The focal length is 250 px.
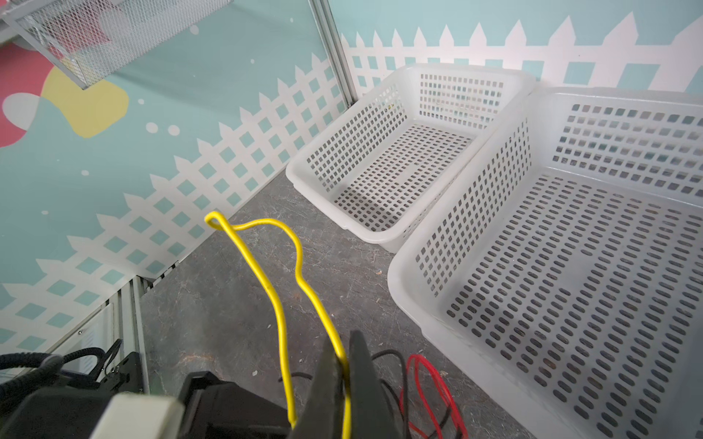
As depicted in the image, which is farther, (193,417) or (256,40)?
(256,40)

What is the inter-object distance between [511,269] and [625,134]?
20.2cm

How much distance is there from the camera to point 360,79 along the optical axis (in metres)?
0.708

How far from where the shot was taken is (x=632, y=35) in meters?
0.304

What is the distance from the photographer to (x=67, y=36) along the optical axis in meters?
0.305

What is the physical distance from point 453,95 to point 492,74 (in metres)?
0.078

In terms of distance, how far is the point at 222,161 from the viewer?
2.009ft

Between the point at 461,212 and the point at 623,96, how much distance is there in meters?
0.220

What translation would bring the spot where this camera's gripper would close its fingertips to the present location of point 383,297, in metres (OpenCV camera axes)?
(0.054, 0.064, 0.258)

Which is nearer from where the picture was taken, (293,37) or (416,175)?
(416,175)

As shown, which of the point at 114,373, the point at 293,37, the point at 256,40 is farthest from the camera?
the point at 293,37

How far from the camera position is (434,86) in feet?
1.629

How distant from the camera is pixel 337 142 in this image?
0.490 meters

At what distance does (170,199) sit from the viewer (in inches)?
22.49

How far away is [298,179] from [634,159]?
0.447 m

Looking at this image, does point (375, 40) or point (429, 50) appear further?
point (375, 40)

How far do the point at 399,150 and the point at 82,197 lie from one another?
24.87 inches

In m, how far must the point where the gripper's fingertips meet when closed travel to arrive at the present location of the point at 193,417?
0.126

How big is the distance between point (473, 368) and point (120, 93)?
661 millimetres

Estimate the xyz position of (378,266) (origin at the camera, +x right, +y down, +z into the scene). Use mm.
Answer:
(51, 79, 384)

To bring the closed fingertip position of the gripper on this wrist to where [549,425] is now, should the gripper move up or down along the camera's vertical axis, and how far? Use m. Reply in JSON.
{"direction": "down", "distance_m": 0.076}

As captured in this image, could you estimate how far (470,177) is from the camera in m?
0.301

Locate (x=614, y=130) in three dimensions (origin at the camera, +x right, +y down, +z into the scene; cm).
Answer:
(33.3, -9.5, 30.4)

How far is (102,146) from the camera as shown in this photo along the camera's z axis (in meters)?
0.466

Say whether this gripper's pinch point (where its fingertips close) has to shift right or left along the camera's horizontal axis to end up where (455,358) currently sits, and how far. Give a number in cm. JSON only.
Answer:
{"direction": "right", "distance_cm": 8.6}

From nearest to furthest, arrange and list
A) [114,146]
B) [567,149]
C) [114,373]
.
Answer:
[567,149] < [114,373] < [114,146]

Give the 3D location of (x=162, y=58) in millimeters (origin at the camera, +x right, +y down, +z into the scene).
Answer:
(-353, -277, 474)
